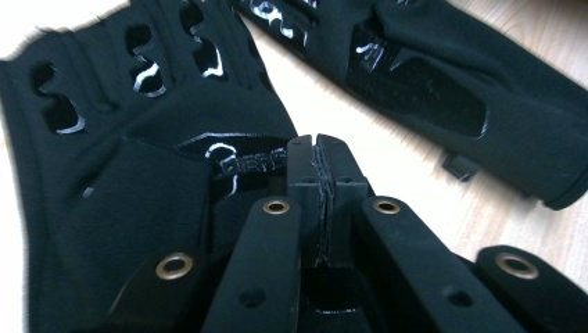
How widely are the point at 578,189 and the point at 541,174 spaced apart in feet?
0.05

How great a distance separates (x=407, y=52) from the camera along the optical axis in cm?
14.5

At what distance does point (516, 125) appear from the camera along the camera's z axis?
5.23 inches

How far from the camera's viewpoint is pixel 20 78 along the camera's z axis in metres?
0.10

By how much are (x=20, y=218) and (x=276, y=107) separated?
9.1cm

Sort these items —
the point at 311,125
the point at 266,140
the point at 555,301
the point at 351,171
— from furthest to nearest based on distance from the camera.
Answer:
1. the point at 311,125
2. the point at 266,140
3. the point at 351,171
4. the point at 555,301

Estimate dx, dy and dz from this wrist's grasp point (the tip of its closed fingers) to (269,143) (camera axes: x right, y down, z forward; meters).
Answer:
(-0.019, -0.011, 0.001)

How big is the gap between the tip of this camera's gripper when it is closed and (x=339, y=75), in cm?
5.7

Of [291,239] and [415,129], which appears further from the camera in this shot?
[415,129]

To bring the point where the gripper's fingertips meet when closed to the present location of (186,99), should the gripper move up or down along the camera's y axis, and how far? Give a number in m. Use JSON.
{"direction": "up", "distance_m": 0.027}

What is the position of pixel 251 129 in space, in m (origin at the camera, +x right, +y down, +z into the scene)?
(-0.016, -0.014, 0.113)

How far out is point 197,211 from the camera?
0.319 ft

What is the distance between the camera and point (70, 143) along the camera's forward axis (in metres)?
0.10

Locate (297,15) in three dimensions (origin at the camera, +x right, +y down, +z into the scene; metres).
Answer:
(0.002, -0.075, 0.149)

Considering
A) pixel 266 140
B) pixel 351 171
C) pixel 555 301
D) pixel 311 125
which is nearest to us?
pixel 555 301

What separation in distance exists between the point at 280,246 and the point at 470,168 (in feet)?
0.38

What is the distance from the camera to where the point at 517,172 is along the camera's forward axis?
13.3cm

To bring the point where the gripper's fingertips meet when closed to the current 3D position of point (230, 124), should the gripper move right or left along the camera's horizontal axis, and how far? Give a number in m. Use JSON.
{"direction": "left", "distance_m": 0.034}

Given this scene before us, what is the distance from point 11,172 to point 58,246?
0.03 metres

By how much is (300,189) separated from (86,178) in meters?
0.07

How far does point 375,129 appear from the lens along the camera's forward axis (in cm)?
14.3

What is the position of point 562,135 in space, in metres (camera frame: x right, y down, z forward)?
(0.113, -0.013, 0.126)

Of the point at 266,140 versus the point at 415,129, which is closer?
the point at 266,140

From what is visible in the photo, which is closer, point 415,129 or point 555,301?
point 555,301

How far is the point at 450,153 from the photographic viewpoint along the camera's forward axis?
0.15 m

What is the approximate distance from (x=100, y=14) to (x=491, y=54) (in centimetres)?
18.0

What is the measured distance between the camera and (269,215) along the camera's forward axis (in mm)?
74
